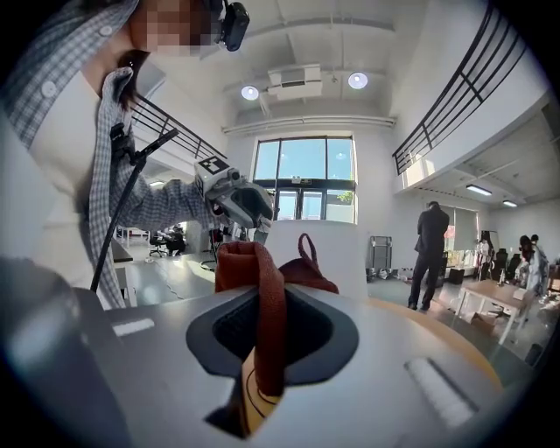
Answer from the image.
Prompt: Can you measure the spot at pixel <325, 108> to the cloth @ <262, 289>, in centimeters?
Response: Around 509.5 cm, point to point.

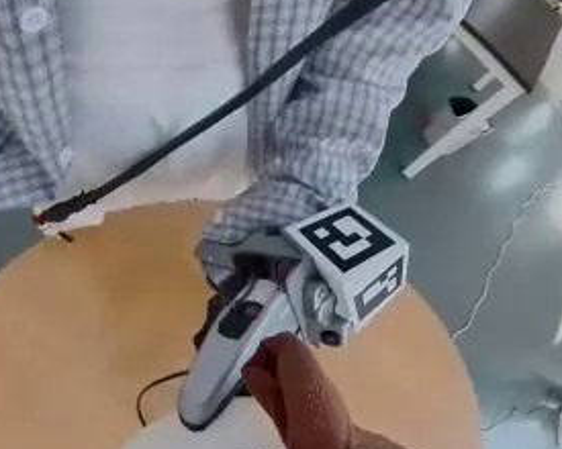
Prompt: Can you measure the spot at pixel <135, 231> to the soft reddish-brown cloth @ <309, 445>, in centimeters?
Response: Around 39.9 cm, point to point.

